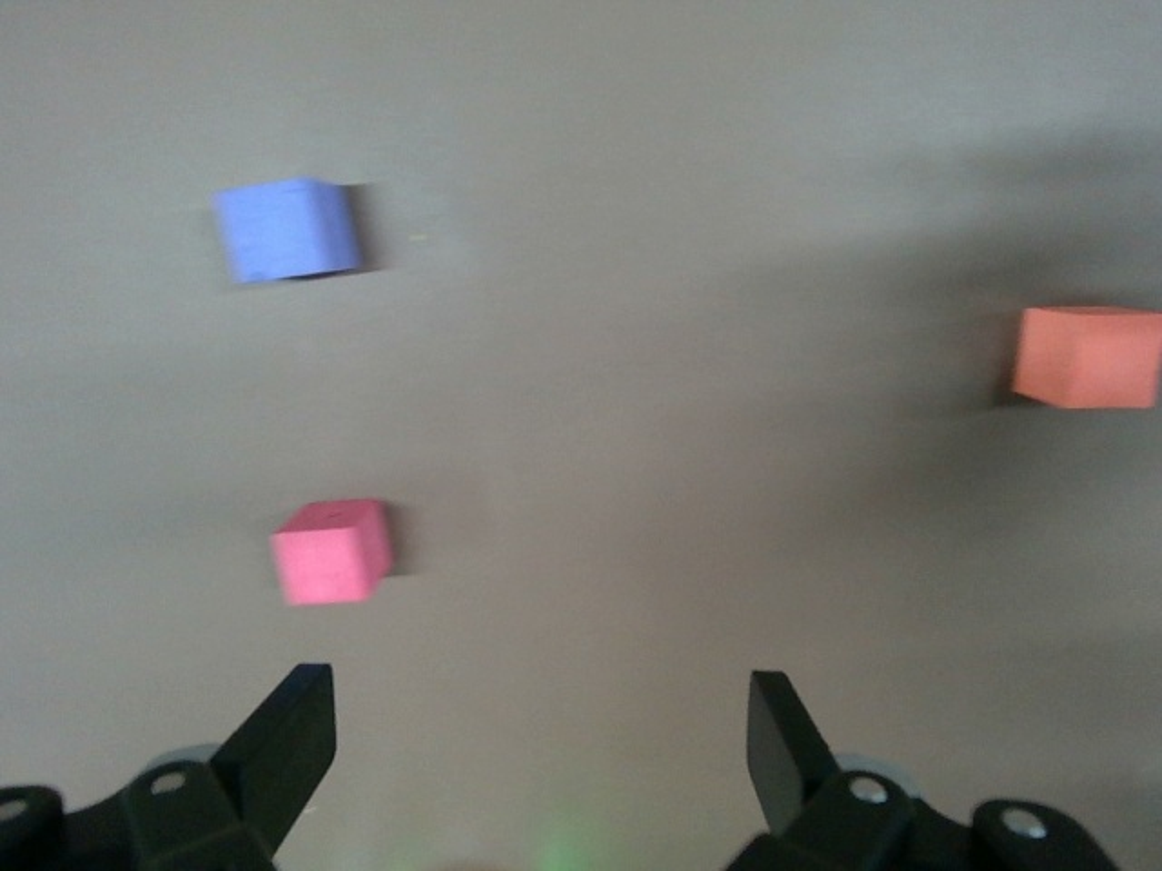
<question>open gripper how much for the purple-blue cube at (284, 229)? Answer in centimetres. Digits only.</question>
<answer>6.1</answer>
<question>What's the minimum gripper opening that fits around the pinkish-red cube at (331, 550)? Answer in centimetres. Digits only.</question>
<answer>9.0</answer>
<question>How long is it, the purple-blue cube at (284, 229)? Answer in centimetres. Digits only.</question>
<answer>8.8</answer>
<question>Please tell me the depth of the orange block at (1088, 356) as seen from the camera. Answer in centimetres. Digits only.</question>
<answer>46.1</answer>
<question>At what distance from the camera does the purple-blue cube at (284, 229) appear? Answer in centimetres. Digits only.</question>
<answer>45.0</answer>
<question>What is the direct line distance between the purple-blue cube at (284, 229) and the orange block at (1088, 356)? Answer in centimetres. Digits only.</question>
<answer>53.3</answer>
